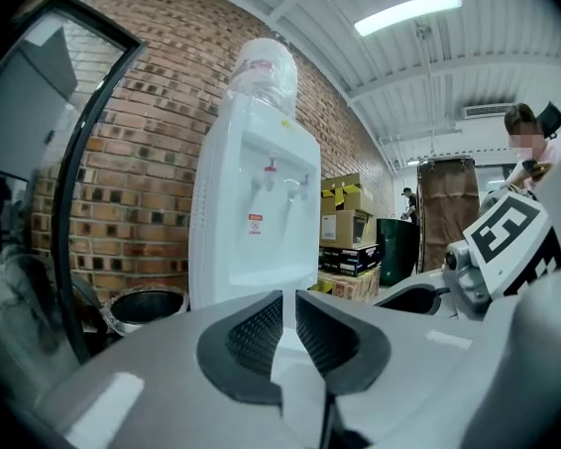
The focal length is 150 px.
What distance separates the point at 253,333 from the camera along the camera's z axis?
0.229 feet

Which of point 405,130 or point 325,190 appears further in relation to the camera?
point 405,130

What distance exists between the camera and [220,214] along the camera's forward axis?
0.236 meters

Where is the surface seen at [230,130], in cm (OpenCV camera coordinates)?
(-9.4, -17.3, 24.0)

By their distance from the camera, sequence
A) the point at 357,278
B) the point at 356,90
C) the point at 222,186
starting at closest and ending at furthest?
the point at 222,186 → the point at 357,278 → the point at 356,90

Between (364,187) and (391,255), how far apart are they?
845 millimetres

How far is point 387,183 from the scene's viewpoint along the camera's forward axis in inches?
135.99

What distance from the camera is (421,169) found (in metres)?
0.796

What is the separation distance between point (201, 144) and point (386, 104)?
11.912 feet

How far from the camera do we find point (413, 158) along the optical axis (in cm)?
351.5

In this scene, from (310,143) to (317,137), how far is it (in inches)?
38.20

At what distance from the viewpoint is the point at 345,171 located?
154.1 cm

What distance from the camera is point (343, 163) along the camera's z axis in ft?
4.954

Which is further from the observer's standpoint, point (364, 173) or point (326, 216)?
point (364, 173)

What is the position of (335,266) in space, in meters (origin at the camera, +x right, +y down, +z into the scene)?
(0.342, 0.264, 0.886)

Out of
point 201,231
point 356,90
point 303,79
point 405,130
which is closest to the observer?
point 201,231

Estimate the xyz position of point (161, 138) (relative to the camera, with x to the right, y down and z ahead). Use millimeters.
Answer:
(-486, -340, 459)

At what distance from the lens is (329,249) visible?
930mm

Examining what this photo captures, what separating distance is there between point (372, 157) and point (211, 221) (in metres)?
3.229

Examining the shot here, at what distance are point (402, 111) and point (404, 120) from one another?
1.127 ft

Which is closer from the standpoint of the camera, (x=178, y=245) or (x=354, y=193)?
(x=178, y=245)

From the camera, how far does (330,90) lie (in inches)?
56.49

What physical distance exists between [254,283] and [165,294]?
428 millimetres
